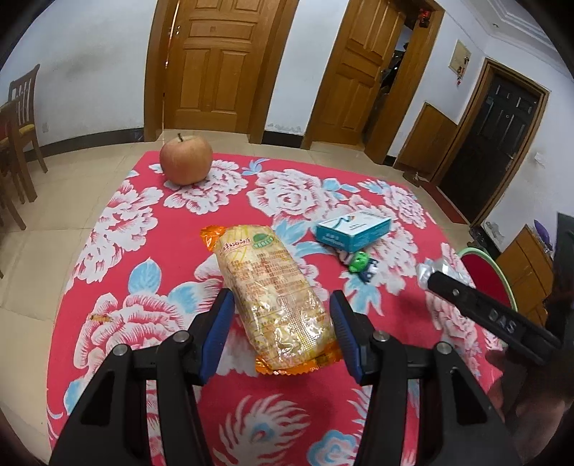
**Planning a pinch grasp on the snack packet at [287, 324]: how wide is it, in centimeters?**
approximately 3.9 centimeters

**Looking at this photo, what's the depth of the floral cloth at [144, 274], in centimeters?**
approximately 16.6 centimeters

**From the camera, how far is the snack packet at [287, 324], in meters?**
approximately 0.101 meters

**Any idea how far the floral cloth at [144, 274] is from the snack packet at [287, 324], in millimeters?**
approximately 142 millimeters

